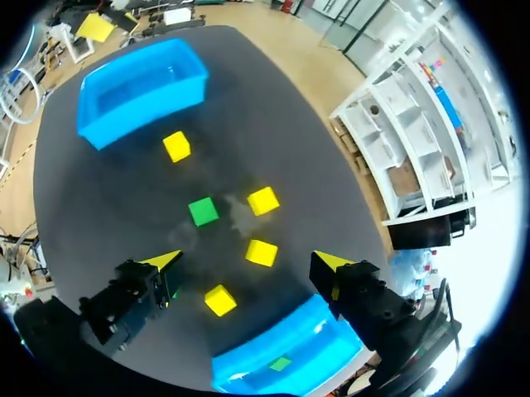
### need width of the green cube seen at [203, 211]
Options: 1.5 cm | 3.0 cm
3.0 cm

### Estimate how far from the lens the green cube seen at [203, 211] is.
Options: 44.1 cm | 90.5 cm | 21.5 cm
21.5 cm

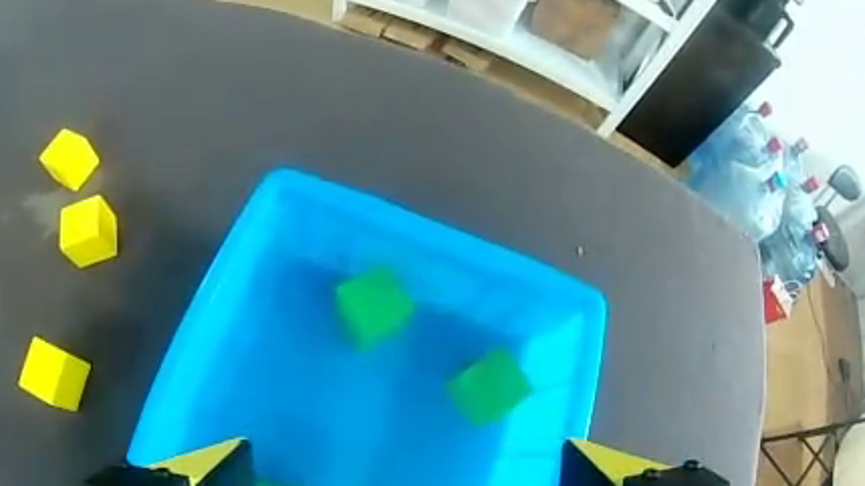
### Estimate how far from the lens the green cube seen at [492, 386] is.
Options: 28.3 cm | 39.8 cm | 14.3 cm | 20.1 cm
20.1 cm

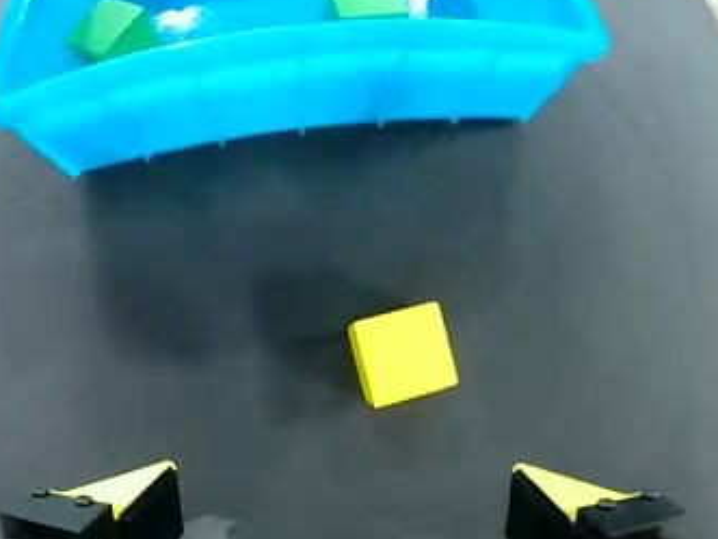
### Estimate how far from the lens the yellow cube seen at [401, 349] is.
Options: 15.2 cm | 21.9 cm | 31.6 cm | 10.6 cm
15.2 cm

